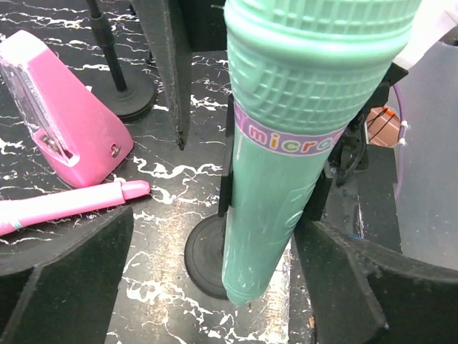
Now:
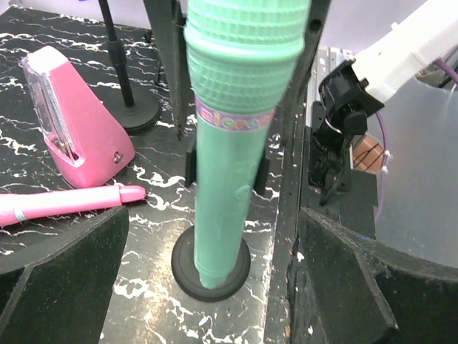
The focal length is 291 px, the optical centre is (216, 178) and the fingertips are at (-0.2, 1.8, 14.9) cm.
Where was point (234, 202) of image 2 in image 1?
[283, 230]
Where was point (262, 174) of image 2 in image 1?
[319, 196]
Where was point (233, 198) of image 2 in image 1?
[282, 227]
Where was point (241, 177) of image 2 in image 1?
[296, 205]
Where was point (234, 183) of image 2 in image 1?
[285, 212]
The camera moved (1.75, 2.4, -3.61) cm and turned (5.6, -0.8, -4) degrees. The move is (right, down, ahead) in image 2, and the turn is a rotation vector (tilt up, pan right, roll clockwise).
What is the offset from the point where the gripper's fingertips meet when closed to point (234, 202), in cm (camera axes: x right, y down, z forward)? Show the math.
In image 1: (283, 230)
Lens distortion: small
With the camera's turn undone = (283, 230) rotated by (-5.6, 0.8, 4) degrees = (284, 265)
Parallax in y = 265 - 202 = 63 px
Pixels from centre = 265 - 178 = 87 px
Depth = (focal length · move down - pixels from centre · move ahead) / parallax = (291 · 2.4 - 87 · (-3.61)) / 63 = (698.4 - (-314.07)) / 63 = 1012.47 / 63 = 16.1 cm
Right of the camera = (x - centre x) · depth / focal length = (234 - 216) · 16.1 / 291 = 1.0 cm
Down from the camera = (y - centre y) · depth / focal length = (202 - 178) · 16.1 / 291 = 1.3 cm
Offset = (right, down, depth) - fingertips = (1.0, 1.3, 16.1) - (-0.2, 1.8, 14.9) = (1.2, -0.5, 1.2) cm
Between the fingers? maybe
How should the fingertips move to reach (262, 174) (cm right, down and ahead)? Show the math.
In image 1: (319, 196)
Lens distortion: small
With the camera's turn undone = (319, 196) rotated by (-5.6, 0.8, 4) degrees = (322, 232)
Parallax in x = 322 - 262 = 60 px
Pixels from centre = 322 - 216 = 106 px
Depth = (focal length · move right - pixels from centre · move ahead) / parallax = (291 · 1.75 - 106 · (-3.61)) / 60 = (509.25 - (-382.66)) / 60 = 891.91 / 60 = 14.9 cm
Right of the camera = (x - centre x) · depth / focal length = (262 - 216) · 14.9 / 291 = 2.4 cm
Down from the camera = (y - centre y) · depth / focal length = (174 - 178) · 14.9 / 291 = -0.2 cm
Offset = (right, down, depth) - fingertips = (2.4, -0.2, 14.9) - (-0.2, 1.8, 14.9) = (2.6, -2.0, 0.0) cm
Between the fingers? no
